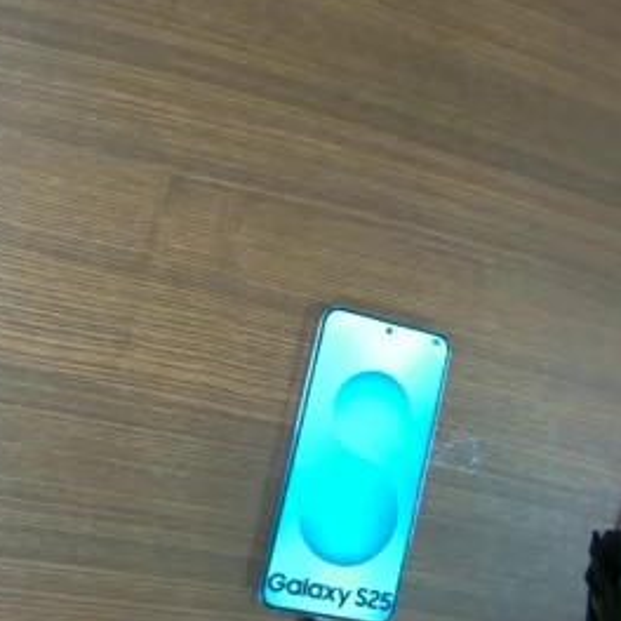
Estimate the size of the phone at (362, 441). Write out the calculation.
Real size ≈ 14.6 cm
Edges: (325, 617), (388, 320)
Apparent size = √((388 − 325)² + (617 − 320)²) = 304 px
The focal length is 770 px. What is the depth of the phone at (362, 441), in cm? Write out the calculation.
Distance from the camera = focal length × real size / apparent size = 770 × 14.6 / 304 = 37.0 cm
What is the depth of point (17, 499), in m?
0.337
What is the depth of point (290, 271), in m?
0.376
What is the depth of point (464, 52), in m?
0.407
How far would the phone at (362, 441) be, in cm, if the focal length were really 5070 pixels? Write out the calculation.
Distance from the camera = focal length × real size / apparent size = 5070 × 14.6 / 304 = 243.5 cm
